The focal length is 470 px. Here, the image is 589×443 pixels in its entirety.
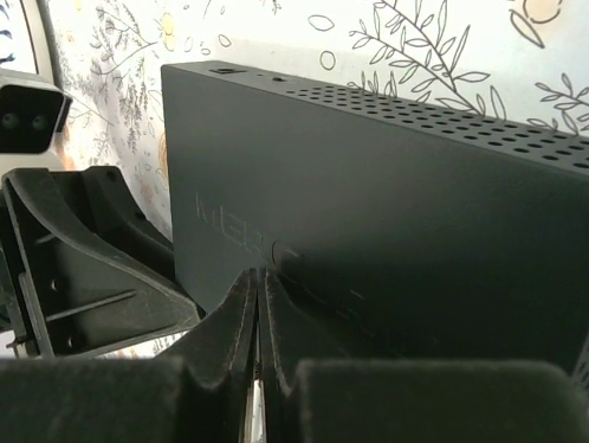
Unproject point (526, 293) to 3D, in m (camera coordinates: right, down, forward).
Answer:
(0.042, 0.013, 0.088)

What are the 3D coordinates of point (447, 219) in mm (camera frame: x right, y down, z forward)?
(31, 0, 97)

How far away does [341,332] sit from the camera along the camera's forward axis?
5.16 inches

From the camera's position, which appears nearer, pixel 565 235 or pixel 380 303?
pixel 565 235

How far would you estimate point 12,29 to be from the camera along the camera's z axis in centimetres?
46.2

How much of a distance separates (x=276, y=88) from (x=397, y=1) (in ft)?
0.131

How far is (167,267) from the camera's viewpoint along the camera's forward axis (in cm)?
24.0

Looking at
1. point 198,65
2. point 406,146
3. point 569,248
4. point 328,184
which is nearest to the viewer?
point 569,248

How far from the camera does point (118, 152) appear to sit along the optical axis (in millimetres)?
314

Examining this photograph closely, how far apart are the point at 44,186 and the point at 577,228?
0.230 metres

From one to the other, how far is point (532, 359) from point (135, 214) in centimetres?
22.0

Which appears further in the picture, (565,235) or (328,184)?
(328,184)

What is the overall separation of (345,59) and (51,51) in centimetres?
35.1

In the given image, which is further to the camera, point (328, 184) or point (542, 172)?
point (328, 184)

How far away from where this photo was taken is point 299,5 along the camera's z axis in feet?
0.476

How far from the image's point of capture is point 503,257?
9.0 cm

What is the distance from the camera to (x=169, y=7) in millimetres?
209

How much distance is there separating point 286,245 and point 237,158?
0.111 feet

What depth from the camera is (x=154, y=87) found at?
242mm

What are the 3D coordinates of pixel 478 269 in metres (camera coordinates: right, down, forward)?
(0.036, 0.009, 0.094)

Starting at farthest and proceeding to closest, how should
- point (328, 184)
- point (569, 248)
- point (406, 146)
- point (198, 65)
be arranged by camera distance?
point (198, 65)
point (328, 184)
point (406, 146)
point (569, 248)

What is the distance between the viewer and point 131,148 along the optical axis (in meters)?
0.291

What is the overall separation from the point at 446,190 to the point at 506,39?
3.6 centimetres
